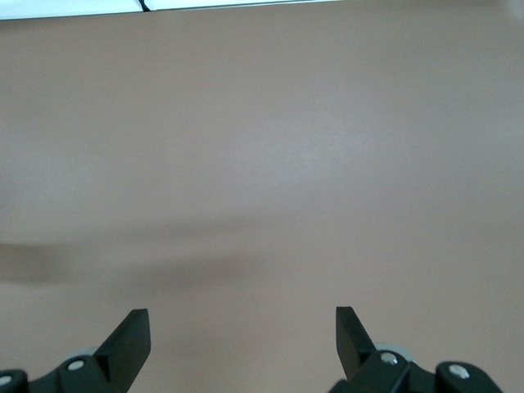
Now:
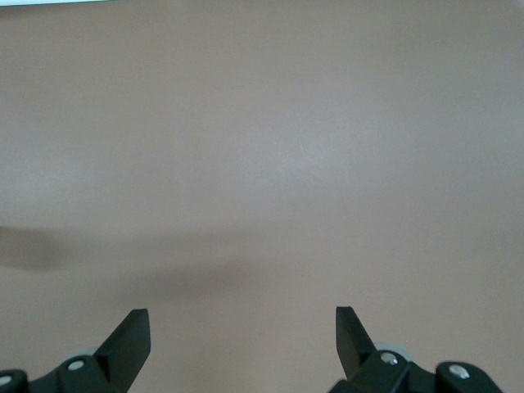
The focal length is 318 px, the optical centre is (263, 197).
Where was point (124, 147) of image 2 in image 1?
[117, 153]
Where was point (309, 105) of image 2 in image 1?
[304, 107]
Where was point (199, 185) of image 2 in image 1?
[195, 190]
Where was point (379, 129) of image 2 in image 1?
[375, 131]
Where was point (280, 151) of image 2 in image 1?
[275, 154]
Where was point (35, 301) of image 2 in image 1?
[34, 308]
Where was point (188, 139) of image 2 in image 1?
[183, 144]
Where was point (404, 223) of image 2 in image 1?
[400, 225]
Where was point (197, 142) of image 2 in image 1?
[192, 146]
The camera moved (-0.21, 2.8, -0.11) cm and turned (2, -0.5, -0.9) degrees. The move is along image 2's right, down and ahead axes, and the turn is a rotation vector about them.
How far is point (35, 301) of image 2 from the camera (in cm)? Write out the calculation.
Match in image 1: (34, 308)
Lens distortion: small
Corrected for the turn = (34, 308) rotated by (-2, 0.5, 0.9) degrees = (34, 316)
Shift in y = 316 - 301 = 15 px
Pixels from centre = 316 - 197 = 119 px
Depth = (focal length * move down - pixels from centre * move ahead) / shift = (318 * 2.8 - 119 * (-0.11)) / 15 = (890.4 - (-13.09)) / 15 = 903.49 / 15 = 60.2 cm
